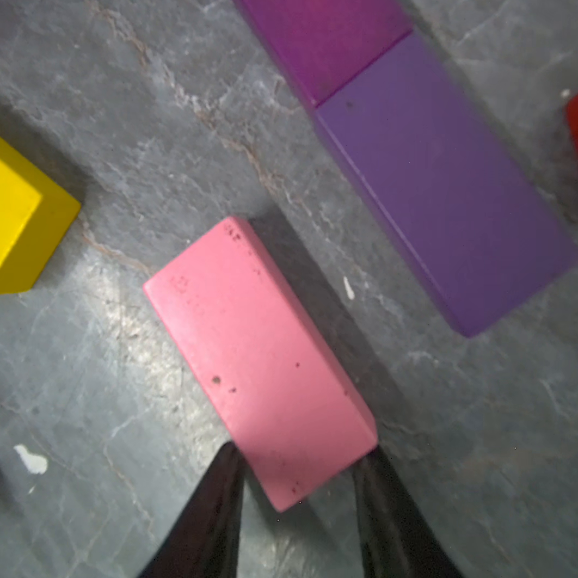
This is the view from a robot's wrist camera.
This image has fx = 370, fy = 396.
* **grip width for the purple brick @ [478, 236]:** 1.2 inches
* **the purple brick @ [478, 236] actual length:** 2.3 inches
